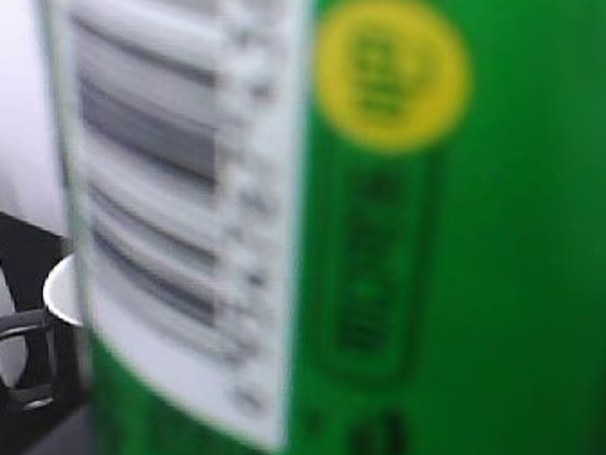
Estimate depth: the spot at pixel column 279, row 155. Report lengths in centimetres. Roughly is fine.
Around 5 centimetres.

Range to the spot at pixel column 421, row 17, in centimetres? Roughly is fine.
Around 5 centimetres.

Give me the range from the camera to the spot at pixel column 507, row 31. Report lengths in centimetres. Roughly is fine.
Around 4 centimetres.

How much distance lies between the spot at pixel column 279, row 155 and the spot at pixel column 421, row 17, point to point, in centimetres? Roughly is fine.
Around 1 centimetre.

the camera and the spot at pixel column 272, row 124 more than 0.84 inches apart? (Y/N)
Y.

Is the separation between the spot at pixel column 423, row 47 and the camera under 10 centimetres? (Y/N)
Y.

